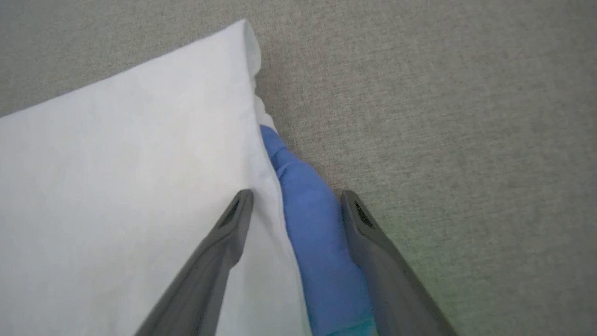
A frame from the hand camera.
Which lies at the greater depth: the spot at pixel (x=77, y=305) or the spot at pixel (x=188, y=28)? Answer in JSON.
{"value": "spot at pixel (x=188, y=28)"}
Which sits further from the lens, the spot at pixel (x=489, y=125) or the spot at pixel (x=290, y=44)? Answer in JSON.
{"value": "spot at pixel (x=290, y=44)"}
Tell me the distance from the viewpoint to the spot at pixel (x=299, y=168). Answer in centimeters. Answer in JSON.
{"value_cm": 10.1}
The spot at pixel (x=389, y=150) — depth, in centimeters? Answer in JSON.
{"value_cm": 10.6}
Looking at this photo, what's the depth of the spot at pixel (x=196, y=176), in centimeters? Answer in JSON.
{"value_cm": 11.6}
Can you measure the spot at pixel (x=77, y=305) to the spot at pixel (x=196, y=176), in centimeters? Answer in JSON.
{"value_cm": 9.7}
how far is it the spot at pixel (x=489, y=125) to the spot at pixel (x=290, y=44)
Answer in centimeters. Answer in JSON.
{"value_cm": 10.8}
